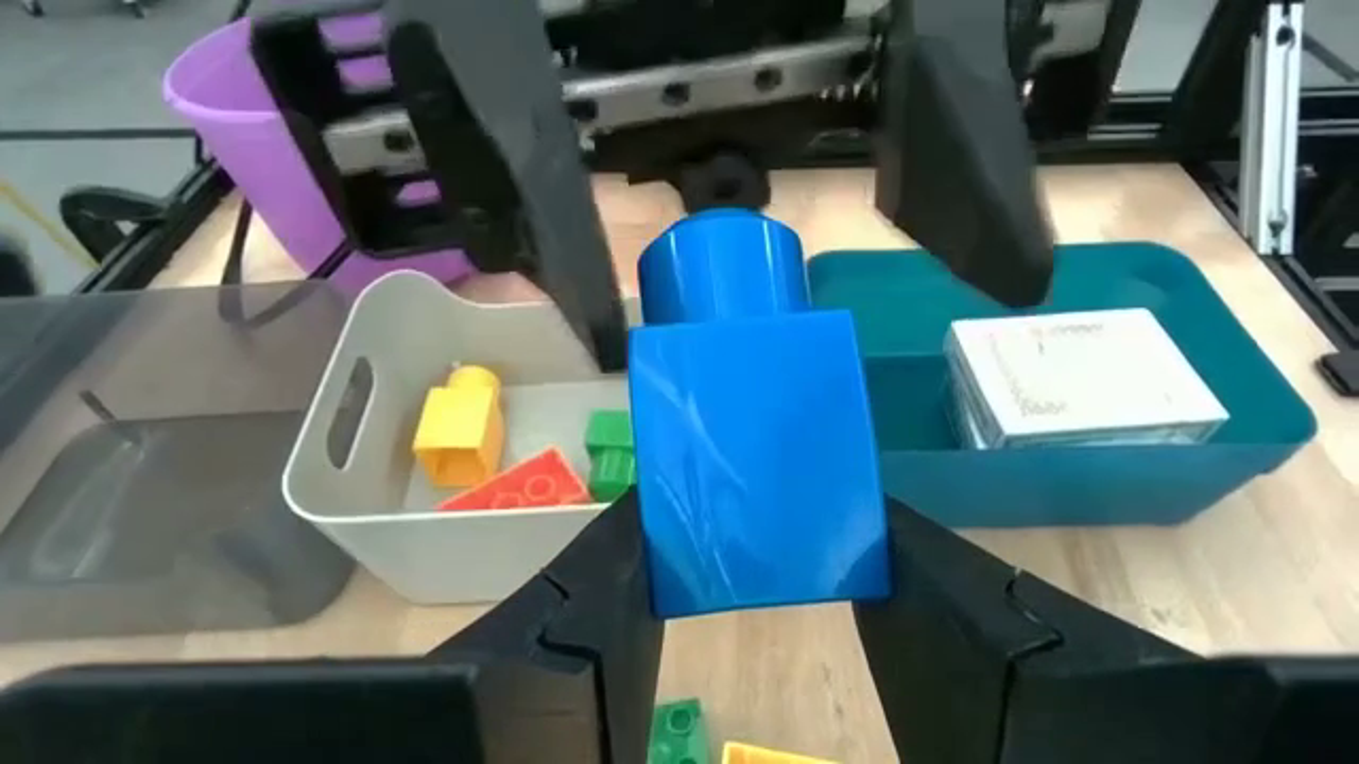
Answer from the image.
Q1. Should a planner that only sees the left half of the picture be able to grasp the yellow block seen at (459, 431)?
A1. yes

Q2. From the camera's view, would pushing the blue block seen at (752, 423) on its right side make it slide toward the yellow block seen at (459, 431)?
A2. yes

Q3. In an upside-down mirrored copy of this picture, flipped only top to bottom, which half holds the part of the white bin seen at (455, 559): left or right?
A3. left

